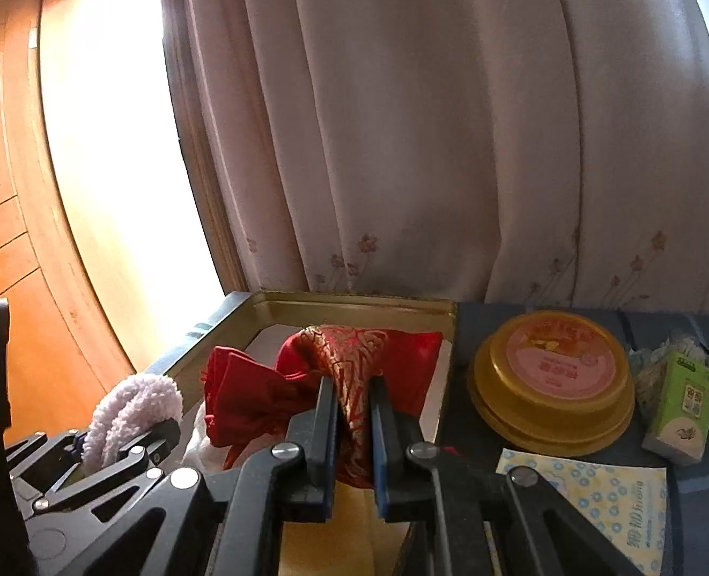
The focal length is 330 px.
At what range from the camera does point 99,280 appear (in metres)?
0.887

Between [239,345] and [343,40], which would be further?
[239,345]

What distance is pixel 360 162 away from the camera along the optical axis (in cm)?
26.3

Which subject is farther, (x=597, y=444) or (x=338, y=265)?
(x=338, y=265)

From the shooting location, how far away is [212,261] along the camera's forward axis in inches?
18.34

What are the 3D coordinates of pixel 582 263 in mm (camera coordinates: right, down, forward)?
(217, -25, 261)

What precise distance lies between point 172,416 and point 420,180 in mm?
259

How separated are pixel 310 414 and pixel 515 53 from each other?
0.264 m

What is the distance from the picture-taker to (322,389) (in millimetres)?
108

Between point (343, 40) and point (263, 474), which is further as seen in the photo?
point (343, 40)

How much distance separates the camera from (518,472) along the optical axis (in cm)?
6.6

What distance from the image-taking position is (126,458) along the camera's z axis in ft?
0.420

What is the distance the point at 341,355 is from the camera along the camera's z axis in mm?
117

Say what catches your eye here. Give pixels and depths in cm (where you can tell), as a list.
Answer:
- round gold tin (552, 386): 15.5 cm
- tissue pack (598, 501): 9.0 cm
- green box (679, 408)
- red pouch (347, 376): 11.1 cm

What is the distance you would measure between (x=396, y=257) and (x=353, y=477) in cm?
24.5

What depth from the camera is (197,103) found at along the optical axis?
1.132 feet

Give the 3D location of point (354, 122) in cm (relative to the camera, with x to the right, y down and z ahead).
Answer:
(0.0, -13.3, 24.3)

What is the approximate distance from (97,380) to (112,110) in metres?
0.861
